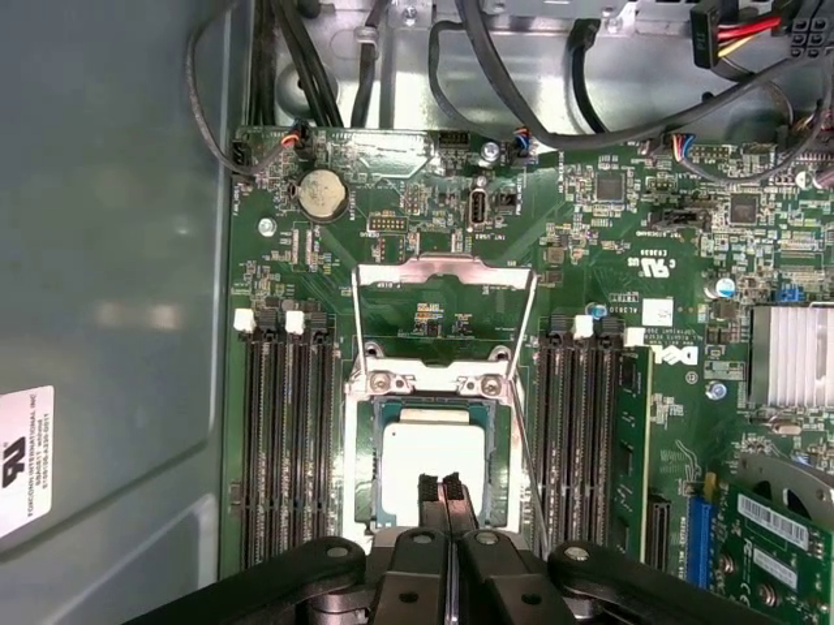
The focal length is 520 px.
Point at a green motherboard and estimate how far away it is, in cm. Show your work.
Position in the image: (647, 254)
Opposite edges: (228, 348), (750, 370)
Apparent size = sqrt((750 - 228)**2 + (370 - 348)**2) = 522 px
Actual size ~ 22.6 cm
Depth = focal length * actual size / apparent size = 520 * 22.6 / 522 = 22.5 cm
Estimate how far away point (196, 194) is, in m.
0.195
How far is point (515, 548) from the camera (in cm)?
11.2
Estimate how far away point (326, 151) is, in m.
0.223
